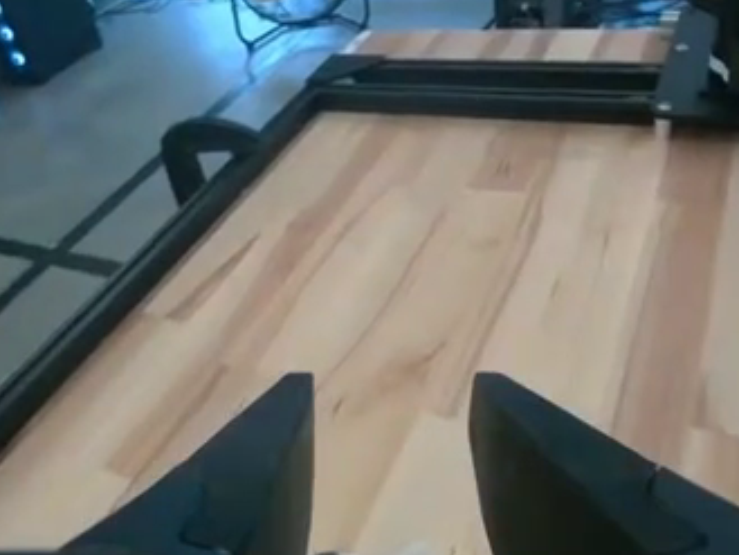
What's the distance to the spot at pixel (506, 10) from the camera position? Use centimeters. about 237.3 centimeters
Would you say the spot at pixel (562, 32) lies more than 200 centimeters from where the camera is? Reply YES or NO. NO
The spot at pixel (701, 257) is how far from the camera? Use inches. about 17.9 inches
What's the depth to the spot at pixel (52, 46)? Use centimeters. about 343.9 centimeters
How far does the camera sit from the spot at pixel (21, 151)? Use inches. about 113.2 inches
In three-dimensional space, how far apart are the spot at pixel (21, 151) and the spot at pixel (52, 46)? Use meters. about 0.839 meters
